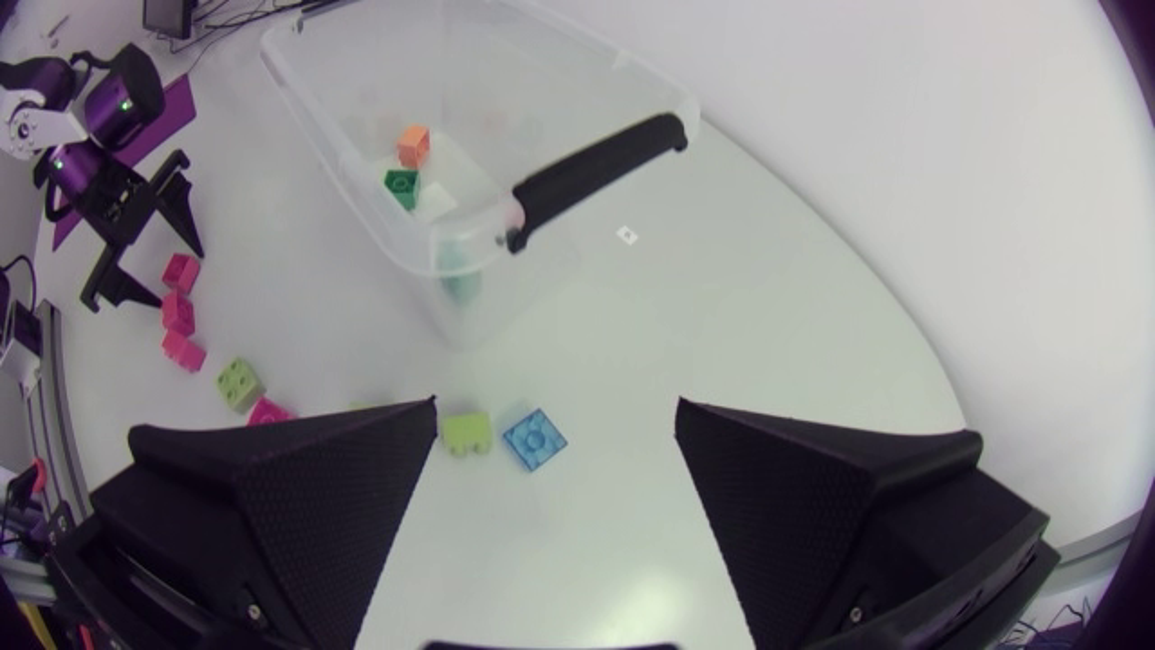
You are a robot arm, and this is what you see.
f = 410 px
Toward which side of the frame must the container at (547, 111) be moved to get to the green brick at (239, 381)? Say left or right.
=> left
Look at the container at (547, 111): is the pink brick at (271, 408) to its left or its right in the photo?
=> left
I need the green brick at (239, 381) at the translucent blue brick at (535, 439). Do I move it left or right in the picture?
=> right
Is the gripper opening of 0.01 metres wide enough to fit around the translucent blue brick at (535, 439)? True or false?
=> false
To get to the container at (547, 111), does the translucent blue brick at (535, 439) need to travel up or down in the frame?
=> up
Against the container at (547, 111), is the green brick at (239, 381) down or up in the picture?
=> down
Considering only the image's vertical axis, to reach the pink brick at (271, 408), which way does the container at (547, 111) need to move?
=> down
